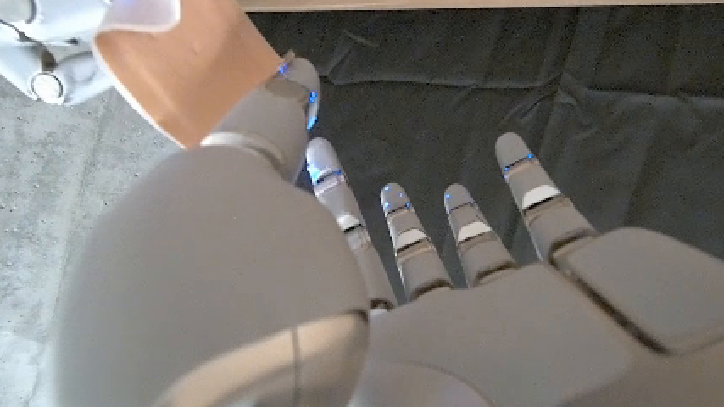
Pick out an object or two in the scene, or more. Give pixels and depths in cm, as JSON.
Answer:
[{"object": "bandage", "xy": [190, 63], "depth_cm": 13.7}]

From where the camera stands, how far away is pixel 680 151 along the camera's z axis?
0.373 meters

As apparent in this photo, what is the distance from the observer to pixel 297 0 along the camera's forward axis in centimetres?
66.0

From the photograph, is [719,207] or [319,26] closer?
[719,207]

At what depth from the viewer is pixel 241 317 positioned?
0.045 meters

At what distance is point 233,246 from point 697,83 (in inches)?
19.59

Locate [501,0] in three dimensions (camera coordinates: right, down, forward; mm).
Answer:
(171, -228, 453)

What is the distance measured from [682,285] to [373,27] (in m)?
0.673

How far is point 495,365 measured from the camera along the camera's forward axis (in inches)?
2.34

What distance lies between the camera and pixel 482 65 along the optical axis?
52.9cm

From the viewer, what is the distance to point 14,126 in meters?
0.715

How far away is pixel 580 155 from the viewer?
0.431 meters

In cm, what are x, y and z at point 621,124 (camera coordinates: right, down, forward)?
(29.0, -8.1, 41.0)

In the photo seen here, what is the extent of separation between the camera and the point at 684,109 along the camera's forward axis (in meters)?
0.376

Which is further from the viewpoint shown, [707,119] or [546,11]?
[546,11]

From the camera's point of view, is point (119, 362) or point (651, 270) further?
point (651, 270)

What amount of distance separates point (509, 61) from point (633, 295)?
0.506 m

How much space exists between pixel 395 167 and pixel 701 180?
36.6 centimetres
